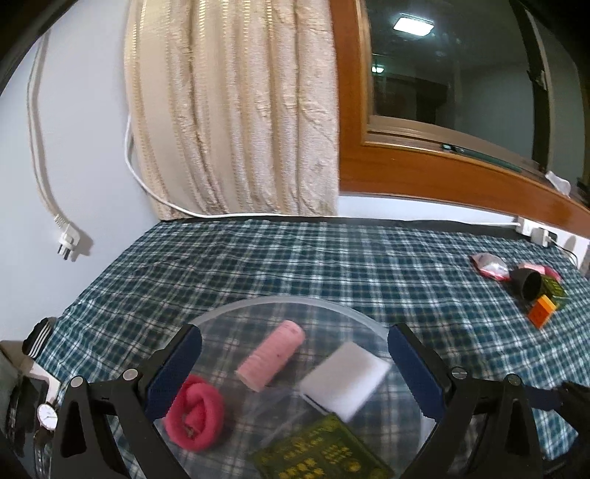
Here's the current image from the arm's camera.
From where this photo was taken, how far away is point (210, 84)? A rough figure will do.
Close to 29cm.

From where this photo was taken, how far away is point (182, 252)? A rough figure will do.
Close to 37cm.

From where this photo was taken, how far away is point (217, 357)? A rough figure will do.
Close to 20cm.

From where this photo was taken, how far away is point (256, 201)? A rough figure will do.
Close to 46cm.

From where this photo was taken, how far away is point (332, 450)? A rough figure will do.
Close to 10cm.

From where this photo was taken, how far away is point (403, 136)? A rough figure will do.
Close to 43cm.

